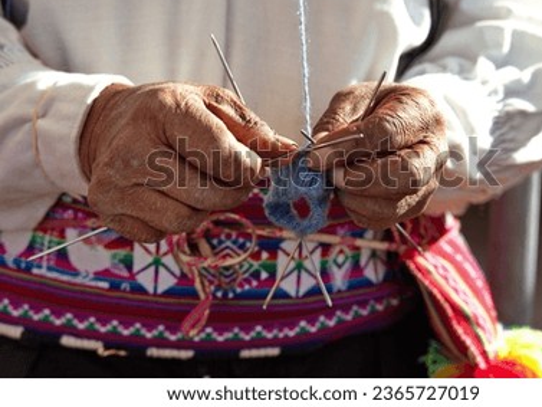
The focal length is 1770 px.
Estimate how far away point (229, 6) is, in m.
1.204
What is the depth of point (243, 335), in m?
1.198
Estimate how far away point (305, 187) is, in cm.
105.4
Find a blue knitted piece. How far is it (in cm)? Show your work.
Location: (294, 191)
Opposite edges: (295, 156), (305, 235)
Size in pixels = √((305 - 295)² + (235 - 156)²) = 80 px
Physical size ≈ 4.8 cm
Distance = focal length × physical size / size in pixels = 1770 × 4.8 / 80 = 106.2 cm
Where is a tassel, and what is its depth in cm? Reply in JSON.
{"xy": [505, 361], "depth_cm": 128.2}
